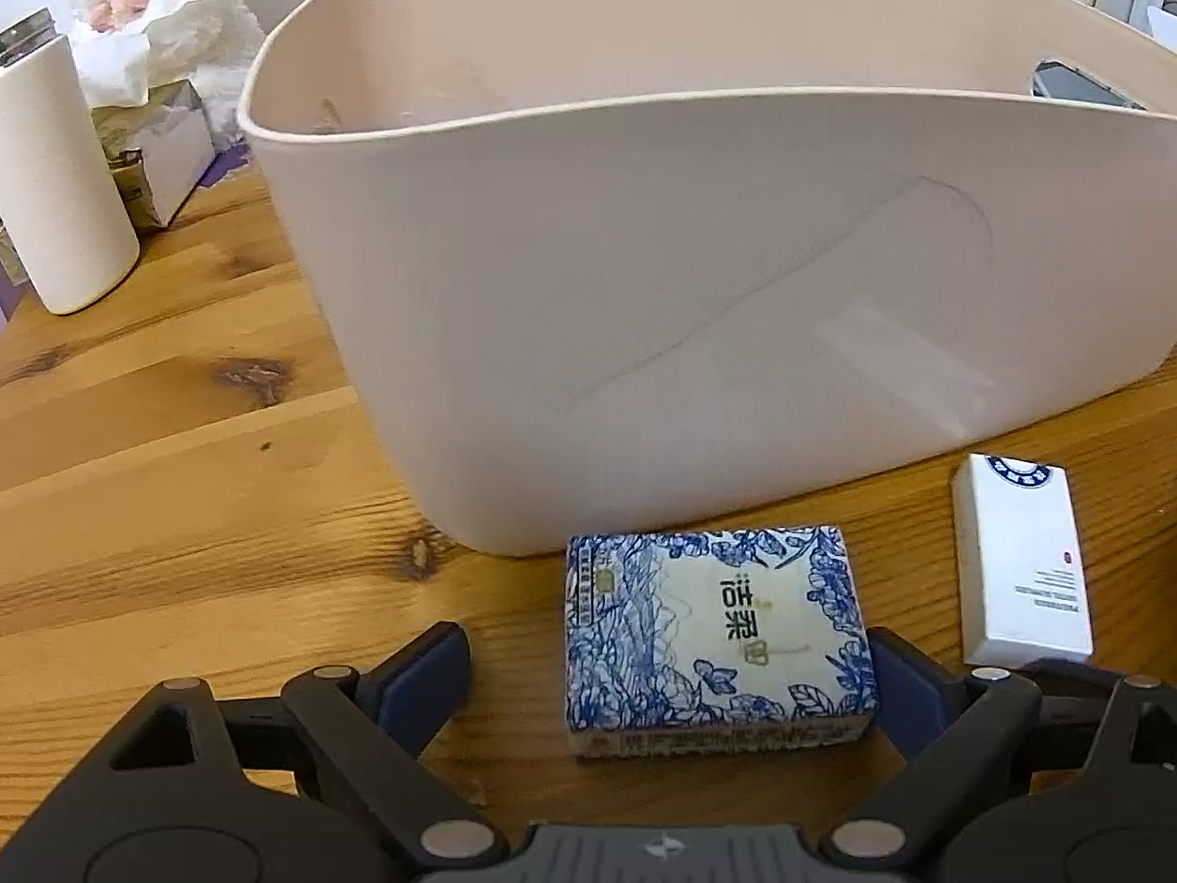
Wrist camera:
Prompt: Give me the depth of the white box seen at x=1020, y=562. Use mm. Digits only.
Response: 157

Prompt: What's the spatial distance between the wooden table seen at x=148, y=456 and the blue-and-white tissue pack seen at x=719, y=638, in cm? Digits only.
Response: 20.1

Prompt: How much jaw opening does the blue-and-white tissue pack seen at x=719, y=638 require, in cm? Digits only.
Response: 6.0

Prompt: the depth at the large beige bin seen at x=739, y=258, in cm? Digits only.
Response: 10.5

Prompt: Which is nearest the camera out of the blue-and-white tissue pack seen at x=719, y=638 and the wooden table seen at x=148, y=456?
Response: blue-and-white tissue pack

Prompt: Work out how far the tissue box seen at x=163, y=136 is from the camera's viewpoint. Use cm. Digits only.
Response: 28.4

